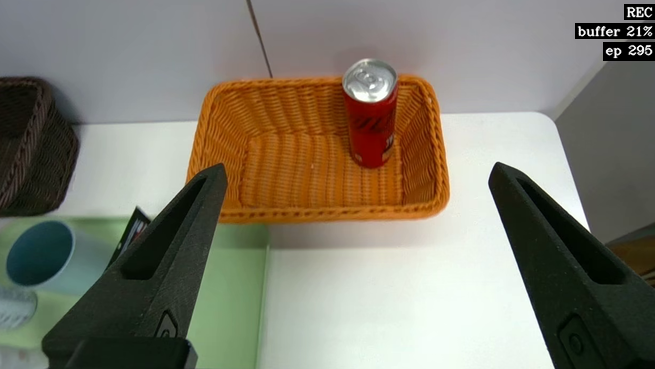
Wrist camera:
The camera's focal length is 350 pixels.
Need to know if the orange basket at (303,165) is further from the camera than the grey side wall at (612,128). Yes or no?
No

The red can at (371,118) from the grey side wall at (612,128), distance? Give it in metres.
About 0.518 m

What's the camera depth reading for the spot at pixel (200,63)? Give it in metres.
About 0.439 m

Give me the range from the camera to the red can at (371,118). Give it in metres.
About 0.363 m

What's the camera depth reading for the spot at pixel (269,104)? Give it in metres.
About 0.477 m

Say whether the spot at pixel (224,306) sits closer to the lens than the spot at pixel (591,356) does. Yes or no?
No

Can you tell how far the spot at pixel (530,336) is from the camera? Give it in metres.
About 0.382 m

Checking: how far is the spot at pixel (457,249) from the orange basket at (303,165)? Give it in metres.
About 0.232 m

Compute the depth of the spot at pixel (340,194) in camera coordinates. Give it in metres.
About 0.466 m

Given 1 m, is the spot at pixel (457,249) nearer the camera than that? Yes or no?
Yes

